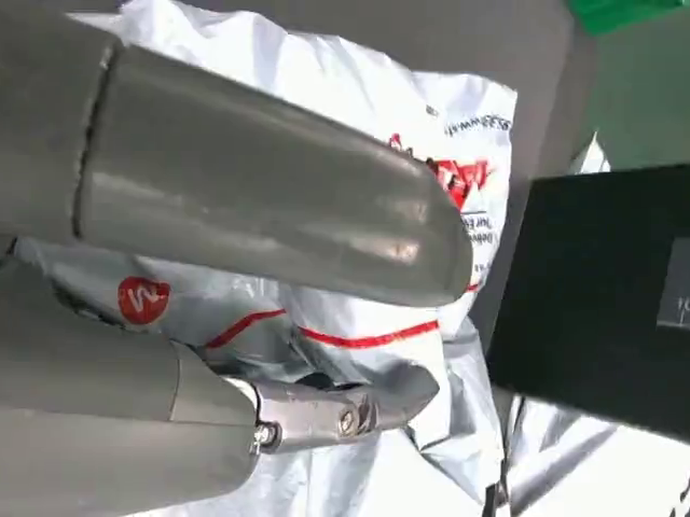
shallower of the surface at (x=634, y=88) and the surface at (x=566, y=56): the surface at (x=566, y=56)
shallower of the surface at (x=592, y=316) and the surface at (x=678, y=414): the surface at (x=678, y=414)
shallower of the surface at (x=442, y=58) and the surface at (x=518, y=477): the surface at (x=442, y=58)
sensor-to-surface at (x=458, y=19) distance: 27.1 cm
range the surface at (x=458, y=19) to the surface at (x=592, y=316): 18.3 cm
